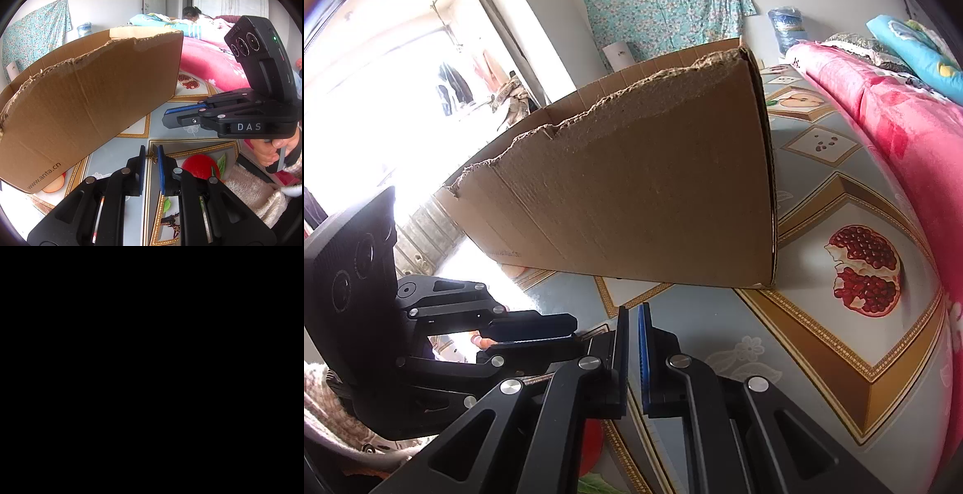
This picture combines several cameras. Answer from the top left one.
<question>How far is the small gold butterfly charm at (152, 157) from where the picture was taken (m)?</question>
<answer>0.128 m</answer>
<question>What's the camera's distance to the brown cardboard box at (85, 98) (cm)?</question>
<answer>8.4 cm</answer>
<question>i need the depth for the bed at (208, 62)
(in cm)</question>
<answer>27.9 cm</answer>
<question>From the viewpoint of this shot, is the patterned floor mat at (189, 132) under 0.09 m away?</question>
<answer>No</answer>
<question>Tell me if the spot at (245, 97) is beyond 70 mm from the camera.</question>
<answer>Yes</answer>
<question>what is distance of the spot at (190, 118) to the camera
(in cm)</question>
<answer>11.3 cm</answer>
